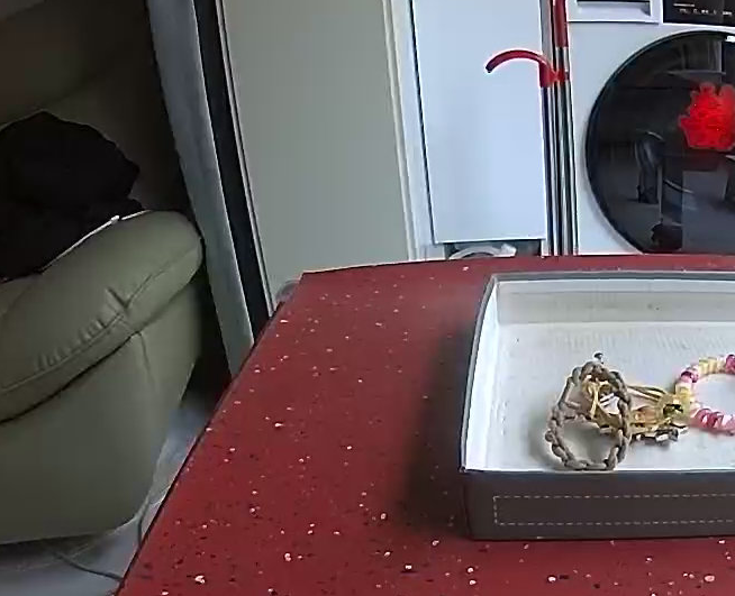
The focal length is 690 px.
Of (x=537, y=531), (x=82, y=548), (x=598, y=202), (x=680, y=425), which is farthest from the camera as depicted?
(x=598, y=202)

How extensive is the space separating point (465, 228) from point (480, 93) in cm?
28.4

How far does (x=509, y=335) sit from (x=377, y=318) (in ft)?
0.350

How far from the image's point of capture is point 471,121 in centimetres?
132.9

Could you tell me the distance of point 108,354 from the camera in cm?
90.0

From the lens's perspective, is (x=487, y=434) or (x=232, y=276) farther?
(x=232, y=276)

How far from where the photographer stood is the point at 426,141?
135.9cm

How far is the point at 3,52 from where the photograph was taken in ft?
4.563

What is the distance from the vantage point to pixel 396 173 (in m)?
1.074

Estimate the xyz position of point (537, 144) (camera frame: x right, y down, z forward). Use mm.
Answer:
(322, -311, 1318)

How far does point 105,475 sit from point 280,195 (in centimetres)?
51.3

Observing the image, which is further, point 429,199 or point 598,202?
point 429,199

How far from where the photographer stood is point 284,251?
1167 mm

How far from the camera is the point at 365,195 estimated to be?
1099 mm

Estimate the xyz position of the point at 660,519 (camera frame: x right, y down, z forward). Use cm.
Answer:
(11.6, 8.6, 24.8)

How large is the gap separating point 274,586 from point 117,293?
27.76 inches

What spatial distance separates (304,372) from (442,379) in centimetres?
9.3

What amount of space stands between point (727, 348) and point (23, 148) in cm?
126.1

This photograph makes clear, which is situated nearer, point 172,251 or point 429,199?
point 172,251

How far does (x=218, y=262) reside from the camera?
1205mm

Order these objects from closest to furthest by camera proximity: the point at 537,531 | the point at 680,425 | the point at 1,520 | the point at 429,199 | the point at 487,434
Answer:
the point at 537,531, the point at 680,425, the point at 487,434, the point at 1,520, the point at 429,199

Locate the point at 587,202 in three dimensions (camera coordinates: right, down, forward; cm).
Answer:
(42.2, -19.8, 131.2)

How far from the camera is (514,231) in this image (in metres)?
1.403
